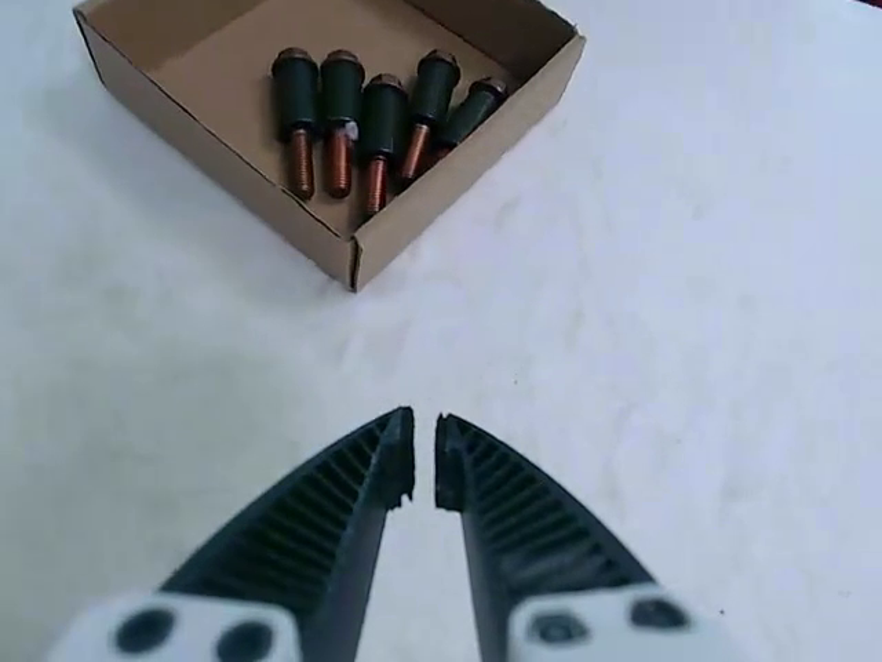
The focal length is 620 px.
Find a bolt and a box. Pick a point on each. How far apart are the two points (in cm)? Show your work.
Bolt: pixel (295, 69), depth ≈ 27.8 cm
Box: pixel (185, 62), depth ≈ 29.4 cm
Gap in the image plane ≈ 5.7 cm
Depth gap = 29.4 - 27.8 = 1.6 cm
Straight-line distance = √(gap in the image plane² + depth gap²) = √(5.7² + 1.6²) = 5.9 cm
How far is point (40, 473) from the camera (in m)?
0.212
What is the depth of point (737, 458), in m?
0.253
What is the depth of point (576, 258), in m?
0.282
